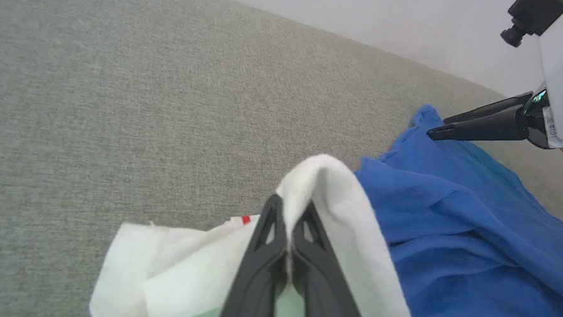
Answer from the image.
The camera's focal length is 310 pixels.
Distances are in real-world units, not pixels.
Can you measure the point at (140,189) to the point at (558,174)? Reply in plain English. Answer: Between the point at (140,189) and the point at (558,174), the distance is 49.0 centimeters.
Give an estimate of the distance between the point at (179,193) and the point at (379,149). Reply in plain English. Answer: The straight-line distance between the point at (179,193) and the point at (379,149) is 15.7 centimeters.
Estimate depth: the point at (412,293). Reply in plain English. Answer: In camera coordinates, the point at (412,293) has a depth of 17.0 centimeters.
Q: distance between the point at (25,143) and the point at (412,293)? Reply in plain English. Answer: The straight-line distance between the point at (25,143) and the point at (412,293) is 21.1 centimeters.
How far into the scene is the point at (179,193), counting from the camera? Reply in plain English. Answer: The point at (179,193) is at a depth of 16.5 centimeters.
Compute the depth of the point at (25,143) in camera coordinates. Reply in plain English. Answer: The estimated depth of the point at (25,143) from the camera is 15.2 centimeters.
